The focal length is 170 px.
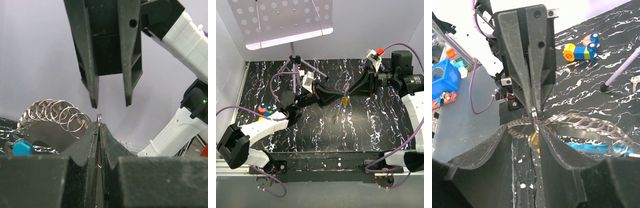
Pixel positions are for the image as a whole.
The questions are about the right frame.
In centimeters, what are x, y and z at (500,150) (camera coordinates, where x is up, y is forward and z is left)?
(-2.9, 10.3, 2.2)

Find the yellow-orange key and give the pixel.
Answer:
(534,138)

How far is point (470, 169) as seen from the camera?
48mm

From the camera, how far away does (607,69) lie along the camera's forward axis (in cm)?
59.8

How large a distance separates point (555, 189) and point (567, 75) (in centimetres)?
61.0

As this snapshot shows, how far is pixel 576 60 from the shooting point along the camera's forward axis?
26.53 inches

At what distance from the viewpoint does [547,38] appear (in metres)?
0.21

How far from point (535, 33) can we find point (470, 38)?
0.38 metres

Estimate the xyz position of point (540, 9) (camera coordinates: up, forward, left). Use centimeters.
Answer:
(10.1, 18.2, -0.4)

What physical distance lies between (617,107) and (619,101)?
23mm

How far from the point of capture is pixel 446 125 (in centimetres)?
80.0

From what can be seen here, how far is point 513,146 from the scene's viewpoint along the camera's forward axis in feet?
1.95

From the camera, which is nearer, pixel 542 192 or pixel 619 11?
pixel 542 192

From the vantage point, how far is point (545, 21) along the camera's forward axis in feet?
0.60

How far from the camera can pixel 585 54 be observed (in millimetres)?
621

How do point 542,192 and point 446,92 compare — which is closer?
point 542,192

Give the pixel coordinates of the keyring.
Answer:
(534, 116)

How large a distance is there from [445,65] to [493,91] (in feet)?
1.04

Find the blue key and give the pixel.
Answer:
(590, 149)

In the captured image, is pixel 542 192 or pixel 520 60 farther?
pixel 542 192
